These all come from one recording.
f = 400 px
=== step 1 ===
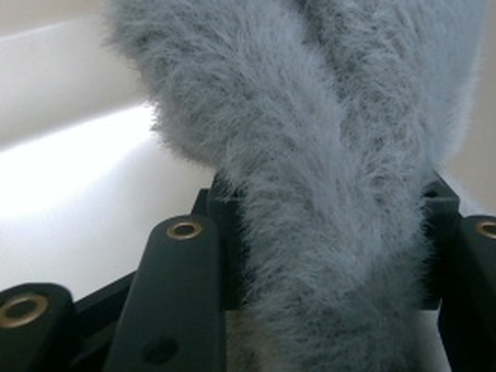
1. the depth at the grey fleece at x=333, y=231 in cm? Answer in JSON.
{"result_cm": 7.7}
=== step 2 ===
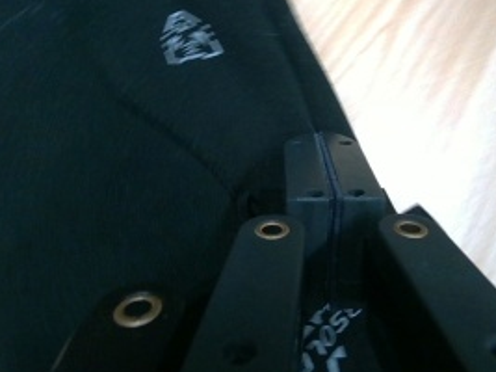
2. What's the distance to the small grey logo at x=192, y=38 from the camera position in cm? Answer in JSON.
{"result_cm": 11.1}
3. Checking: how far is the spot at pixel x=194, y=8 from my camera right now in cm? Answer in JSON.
{"result_cm": 11.4}
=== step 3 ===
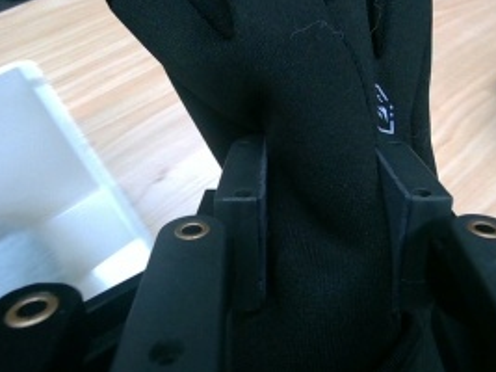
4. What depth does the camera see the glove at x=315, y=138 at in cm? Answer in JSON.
{"result_cm": 9.6}
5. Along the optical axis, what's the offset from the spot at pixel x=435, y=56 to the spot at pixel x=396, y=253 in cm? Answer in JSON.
{"result_cm": -33.1}
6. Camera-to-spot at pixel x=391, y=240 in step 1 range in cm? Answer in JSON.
{"result_cm": 7.8}
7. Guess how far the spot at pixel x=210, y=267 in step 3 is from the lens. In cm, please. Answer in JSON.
{"result_cm": 6.7}
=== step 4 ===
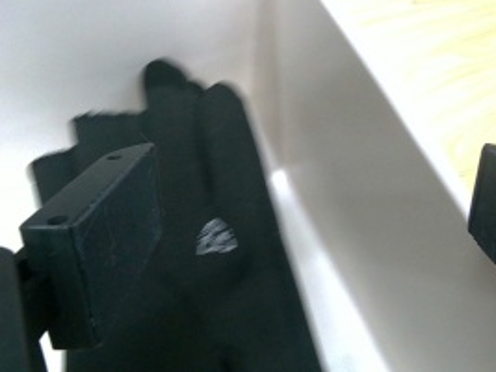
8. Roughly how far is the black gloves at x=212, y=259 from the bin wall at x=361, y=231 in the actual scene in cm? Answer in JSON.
{"result_cm": 7.5}
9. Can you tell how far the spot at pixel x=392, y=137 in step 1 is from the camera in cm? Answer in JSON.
{"result_cm": 7.8}
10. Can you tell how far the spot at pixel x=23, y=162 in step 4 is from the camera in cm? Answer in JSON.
{"result_cm": 23.9}
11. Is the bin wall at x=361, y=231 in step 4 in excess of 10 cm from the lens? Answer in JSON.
{"result": true}
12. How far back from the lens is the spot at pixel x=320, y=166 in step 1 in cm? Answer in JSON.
{"result_cm": 7.7}
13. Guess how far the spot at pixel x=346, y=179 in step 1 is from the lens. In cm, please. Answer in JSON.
{"result_cm": 7.8}
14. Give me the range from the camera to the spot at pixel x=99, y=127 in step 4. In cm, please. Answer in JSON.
{"result_cm": 22.7}
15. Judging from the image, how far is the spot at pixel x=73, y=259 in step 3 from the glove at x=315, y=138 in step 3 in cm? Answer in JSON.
{"result_cm": 26.4}
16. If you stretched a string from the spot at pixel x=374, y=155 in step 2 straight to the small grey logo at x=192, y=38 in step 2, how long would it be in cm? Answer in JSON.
{"result_cm": 6.5}
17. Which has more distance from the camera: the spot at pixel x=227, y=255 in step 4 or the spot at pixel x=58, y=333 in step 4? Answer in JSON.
{"result": "spot at pixel x=227, y=255 in step 4"}
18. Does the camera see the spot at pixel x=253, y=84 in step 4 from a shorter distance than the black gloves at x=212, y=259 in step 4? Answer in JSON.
{"result": false}
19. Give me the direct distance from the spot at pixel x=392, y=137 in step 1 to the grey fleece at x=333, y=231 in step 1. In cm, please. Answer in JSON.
{"result_cm": 2.2}
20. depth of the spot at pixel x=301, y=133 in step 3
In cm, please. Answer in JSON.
{"result_cm": 9.7}
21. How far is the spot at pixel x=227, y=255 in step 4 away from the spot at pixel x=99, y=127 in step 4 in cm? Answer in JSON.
{"result_cm": 10.0}
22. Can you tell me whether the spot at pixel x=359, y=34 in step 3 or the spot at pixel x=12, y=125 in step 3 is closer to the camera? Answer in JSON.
{"result": "spot at pixel x=359, y=34 in step 3"}
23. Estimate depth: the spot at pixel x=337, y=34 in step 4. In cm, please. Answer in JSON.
{"result_cm": 15.0}
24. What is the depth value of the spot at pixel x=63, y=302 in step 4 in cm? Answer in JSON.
{"result_cm": 7.2}
